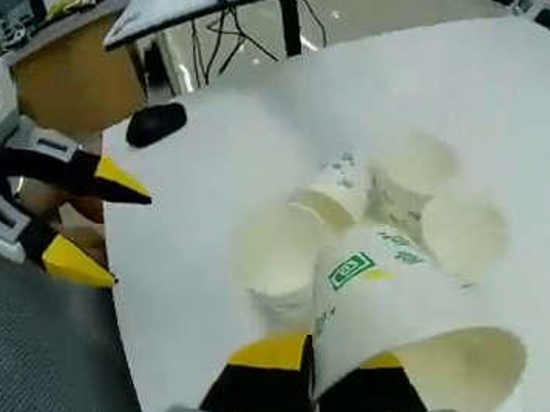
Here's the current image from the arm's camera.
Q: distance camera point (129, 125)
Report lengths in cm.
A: 45.3
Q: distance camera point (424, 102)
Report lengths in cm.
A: 43.0
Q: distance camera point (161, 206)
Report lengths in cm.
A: 37.2
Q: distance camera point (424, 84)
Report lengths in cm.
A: 46.0
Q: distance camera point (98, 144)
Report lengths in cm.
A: 168.3
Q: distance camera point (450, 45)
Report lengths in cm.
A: 54.8
